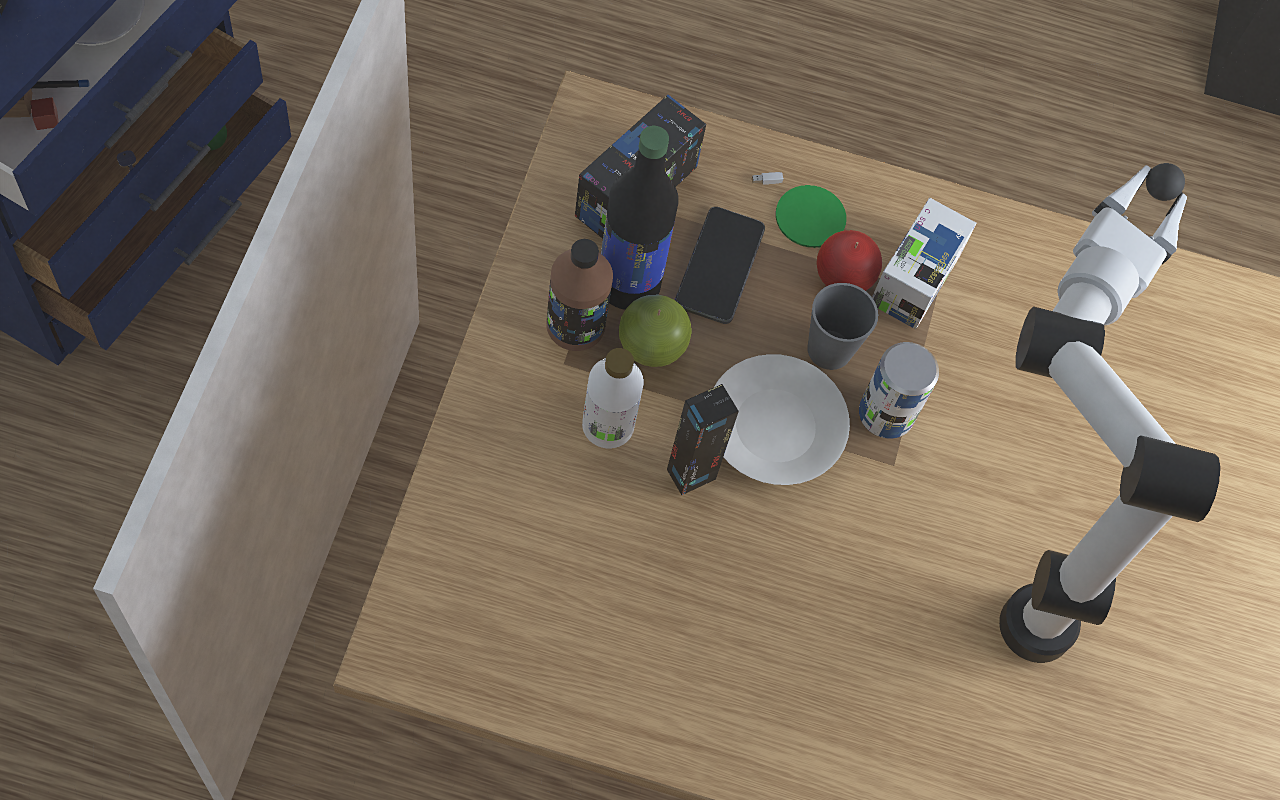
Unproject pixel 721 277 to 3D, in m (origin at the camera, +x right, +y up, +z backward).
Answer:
(0.097, 0.146, -2.056)

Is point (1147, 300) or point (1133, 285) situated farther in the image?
point (1147, 300)

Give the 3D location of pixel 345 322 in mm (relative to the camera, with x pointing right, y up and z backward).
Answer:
(-404, 106, -2369)

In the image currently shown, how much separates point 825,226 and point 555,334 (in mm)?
370

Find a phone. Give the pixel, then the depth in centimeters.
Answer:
[720, 265], 206.3 centimeters

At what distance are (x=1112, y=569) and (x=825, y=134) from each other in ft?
5.351

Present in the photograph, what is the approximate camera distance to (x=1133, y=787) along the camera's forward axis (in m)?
1.839

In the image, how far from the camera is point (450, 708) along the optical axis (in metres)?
1.808

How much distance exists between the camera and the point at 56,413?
109.92 inches

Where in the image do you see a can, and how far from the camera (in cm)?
(898, 390), 188.5 cm

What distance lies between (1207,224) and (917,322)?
1.344 meters

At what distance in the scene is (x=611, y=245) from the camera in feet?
6.334

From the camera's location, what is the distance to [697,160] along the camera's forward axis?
83.19 inches

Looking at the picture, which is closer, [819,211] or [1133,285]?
[1133,285]

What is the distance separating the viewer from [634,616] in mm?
1871

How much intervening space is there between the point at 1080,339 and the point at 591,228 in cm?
65.7

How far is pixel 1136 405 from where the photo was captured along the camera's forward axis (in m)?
1.587

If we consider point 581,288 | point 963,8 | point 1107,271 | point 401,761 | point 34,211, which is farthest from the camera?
point 963,8

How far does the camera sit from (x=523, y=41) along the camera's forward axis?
3.198 m
